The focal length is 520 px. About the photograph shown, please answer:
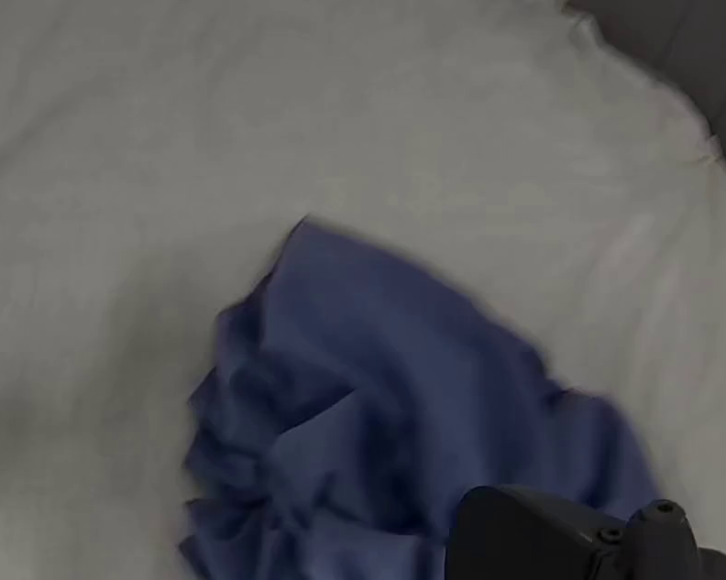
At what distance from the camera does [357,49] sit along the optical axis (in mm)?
509

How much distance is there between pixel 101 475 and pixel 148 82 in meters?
0.305

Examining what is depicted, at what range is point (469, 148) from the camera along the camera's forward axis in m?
0.453

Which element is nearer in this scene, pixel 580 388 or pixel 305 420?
pixel 305 420

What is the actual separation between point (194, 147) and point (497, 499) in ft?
1.020

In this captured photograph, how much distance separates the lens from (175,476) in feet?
0.691

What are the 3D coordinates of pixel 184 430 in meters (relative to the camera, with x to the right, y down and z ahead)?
(-0.078, 0.066, 0.224)

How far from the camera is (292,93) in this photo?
0.414 m

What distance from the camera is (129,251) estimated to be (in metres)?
0.264

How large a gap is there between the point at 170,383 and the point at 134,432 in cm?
3.0

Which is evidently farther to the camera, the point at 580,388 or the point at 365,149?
the point at 365,149

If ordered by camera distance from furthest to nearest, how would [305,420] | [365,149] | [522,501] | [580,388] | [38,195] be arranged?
[365,149] > [580,388] > [38,195] > [305,420] > [522,501]

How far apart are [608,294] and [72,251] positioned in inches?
15.32

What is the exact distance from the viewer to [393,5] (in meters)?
0.639

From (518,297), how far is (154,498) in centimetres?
26.5

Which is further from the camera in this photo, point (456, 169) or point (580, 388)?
point (456, 169)

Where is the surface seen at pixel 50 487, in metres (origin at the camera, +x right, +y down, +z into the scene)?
(-0.124, 0.089, 0.182)

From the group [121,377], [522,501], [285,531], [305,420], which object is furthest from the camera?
[121,377]

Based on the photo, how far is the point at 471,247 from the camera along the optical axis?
373mm

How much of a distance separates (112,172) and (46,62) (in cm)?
15.1

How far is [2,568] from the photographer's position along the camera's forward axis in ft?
0.508

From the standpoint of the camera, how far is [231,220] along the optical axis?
306mm

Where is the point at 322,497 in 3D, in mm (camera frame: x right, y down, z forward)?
(-10, 70, 170)
